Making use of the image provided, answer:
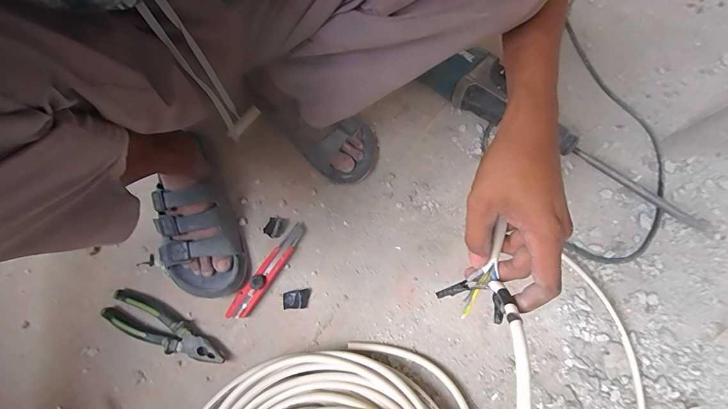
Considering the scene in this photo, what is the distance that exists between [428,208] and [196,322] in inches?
15.41

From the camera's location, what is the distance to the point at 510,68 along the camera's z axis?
0.984ft

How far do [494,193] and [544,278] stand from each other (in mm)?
70

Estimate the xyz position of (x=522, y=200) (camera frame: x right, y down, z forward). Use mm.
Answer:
(117, -3, 270)

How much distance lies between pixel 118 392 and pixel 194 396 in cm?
10.4

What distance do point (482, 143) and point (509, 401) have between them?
392mm

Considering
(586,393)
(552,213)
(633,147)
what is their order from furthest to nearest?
(633,147) → (586,393) → (552,213)

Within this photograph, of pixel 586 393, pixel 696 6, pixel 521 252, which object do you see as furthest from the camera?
pixel 696 6

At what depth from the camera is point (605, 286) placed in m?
0.551

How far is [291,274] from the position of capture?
0.560 meters

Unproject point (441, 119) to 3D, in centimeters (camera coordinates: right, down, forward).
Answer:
(13.7, -14.9, 64.1)

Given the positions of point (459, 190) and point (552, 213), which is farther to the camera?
point (459, 190)

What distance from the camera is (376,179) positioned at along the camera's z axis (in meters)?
0.608

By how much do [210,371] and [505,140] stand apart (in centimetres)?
49.9

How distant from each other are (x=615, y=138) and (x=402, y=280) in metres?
0.443

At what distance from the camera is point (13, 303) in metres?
0.540

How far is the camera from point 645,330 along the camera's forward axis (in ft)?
1.734

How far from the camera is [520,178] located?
272 mm

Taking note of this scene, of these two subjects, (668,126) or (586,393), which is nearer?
(586,393)

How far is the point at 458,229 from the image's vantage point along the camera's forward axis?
581mm

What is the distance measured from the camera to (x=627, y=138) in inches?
24.57

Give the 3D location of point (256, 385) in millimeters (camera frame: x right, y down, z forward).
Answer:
(-140, 237, 478)

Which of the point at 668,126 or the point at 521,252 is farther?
the point at 668,126
